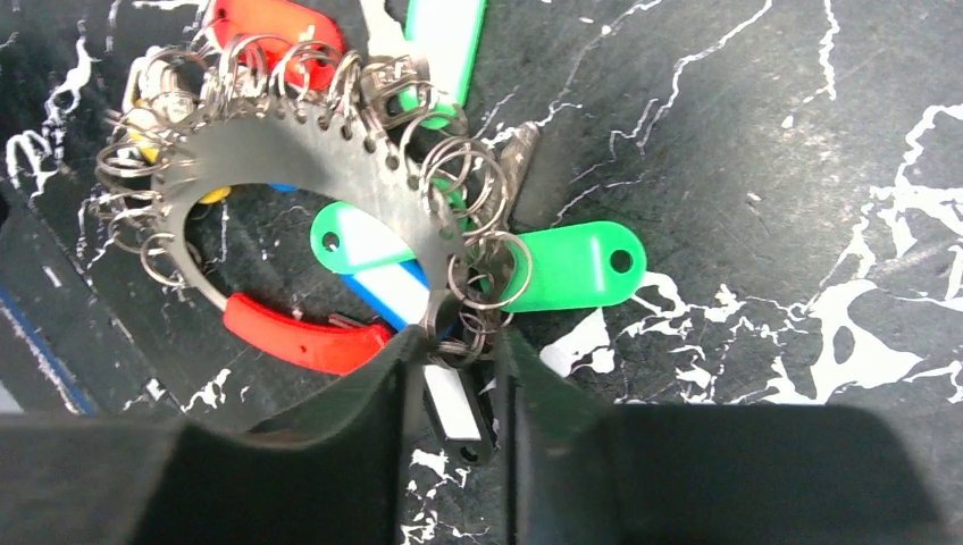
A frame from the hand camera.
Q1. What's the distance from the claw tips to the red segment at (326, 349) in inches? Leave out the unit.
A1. 2.1

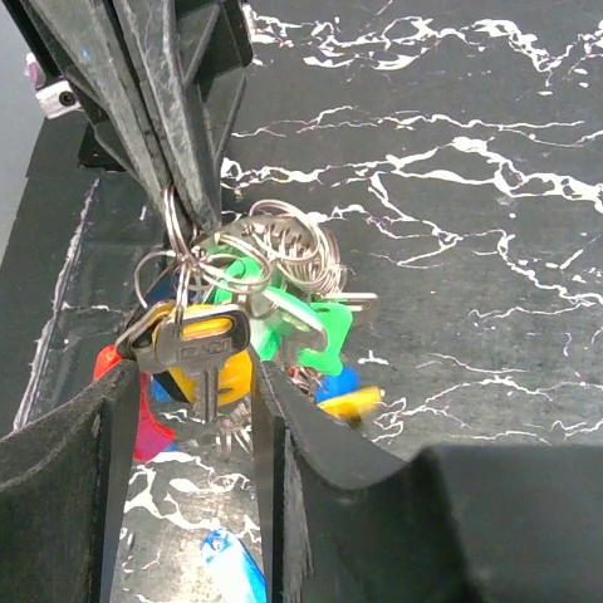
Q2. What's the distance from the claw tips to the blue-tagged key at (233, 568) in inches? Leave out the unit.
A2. 6.9

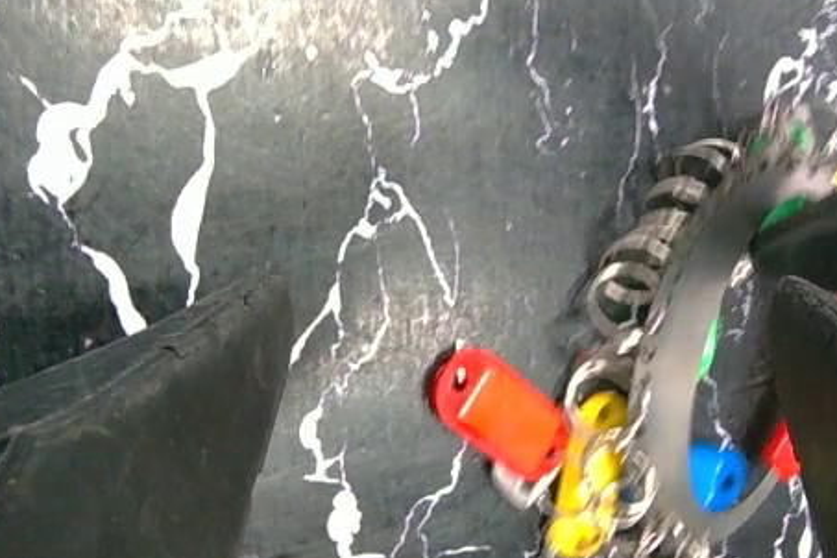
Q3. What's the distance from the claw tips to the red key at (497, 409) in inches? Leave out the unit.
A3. 3.2

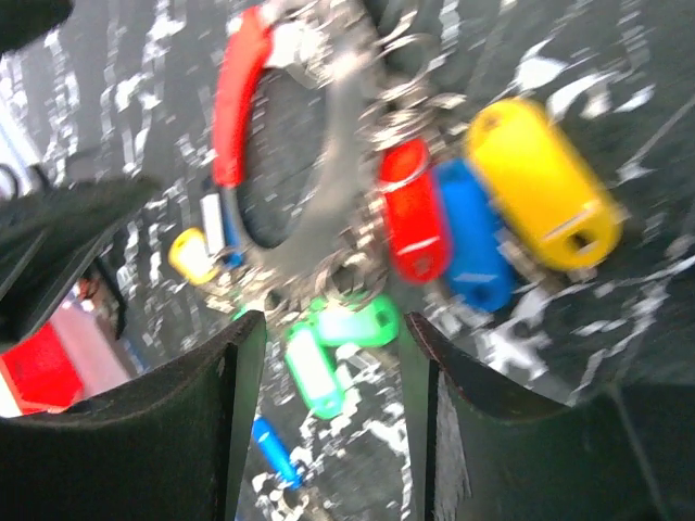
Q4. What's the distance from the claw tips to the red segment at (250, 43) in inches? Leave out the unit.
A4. 4.3

